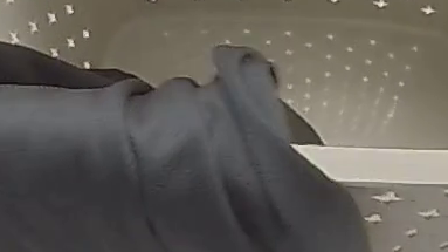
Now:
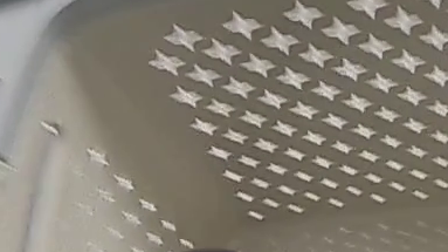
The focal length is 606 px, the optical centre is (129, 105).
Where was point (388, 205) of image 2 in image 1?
[296, 5]
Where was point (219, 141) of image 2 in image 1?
out of view
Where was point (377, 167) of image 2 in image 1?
out of view
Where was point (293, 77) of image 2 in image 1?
out of view
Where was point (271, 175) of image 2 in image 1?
out of view
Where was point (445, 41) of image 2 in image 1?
out of view
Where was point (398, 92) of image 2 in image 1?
out of view
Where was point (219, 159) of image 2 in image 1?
out of view
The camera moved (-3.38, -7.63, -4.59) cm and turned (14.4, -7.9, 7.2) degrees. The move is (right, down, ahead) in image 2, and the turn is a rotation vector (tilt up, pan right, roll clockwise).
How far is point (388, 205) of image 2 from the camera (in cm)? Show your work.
Same point in image 1: (296, 5)
Lens distortion: too large to triangulate
Depth ≈ 54.6 cm
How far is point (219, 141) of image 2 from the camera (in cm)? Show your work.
Same point in image 1: out of view, so can't triangulate
Depth ≈ 49.0 cm
